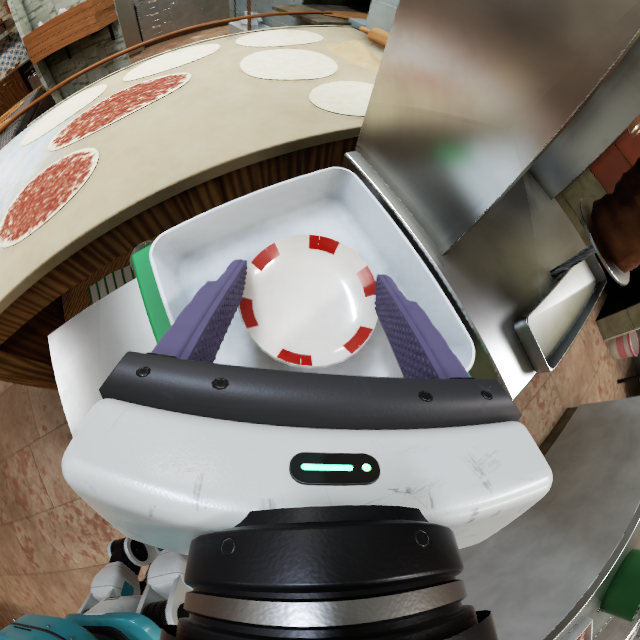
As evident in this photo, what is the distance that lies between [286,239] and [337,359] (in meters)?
0.099

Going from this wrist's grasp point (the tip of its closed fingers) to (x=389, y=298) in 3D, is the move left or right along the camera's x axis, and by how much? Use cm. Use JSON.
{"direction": "right", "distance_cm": 5.0}

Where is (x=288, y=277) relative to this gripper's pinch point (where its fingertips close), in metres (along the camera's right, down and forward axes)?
(-0.018, -0.004, 0.006)

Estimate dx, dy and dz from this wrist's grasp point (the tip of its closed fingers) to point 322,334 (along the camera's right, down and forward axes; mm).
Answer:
(8, 39, -3)

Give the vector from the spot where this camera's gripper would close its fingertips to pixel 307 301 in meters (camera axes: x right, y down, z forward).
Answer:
(-0.003, 0.015, 0.003)

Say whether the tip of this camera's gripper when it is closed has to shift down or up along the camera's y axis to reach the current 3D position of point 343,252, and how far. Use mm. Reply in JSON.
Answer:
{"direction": "up", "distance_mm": 24}

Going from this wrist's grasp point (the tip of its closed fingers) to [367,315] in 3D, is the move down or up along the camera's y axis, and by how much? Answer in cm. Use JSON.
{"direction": "down", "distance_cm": 2.6}

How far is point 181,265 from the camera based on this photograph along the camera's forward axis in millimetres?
227

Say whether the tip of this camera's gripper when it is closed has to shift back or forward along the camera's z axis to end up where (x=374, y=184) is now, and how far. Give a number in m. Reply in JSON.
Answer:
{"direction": "forward", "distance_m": 0.145}

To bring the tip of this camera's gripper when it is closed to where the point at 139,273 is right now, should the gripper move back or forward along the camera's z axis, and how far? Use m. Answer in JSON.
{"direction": "forward", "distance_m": 0.022}

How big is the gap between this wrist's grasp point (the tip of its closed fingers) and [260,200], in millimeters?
92

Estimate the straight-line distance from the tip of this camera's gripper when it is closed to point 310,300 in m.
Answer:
0.015

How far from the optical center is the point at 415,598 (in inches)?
0.99

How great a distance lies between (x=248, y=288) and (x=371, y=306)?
0.299 feet

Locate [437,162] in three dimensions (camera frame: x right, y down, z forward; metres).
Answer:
(0.129, -0.173, 0.256)

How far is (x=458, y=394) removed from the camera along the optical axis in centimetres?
7.8

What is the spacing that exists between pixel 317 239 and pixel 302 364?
0.321ft

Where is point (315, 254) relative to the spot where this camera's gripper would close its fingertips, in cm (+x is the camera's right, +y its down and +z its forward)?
(0.3, -2.3, 1.1)

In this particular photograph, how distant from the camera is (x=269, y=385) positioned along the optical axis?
7.3 centimetres
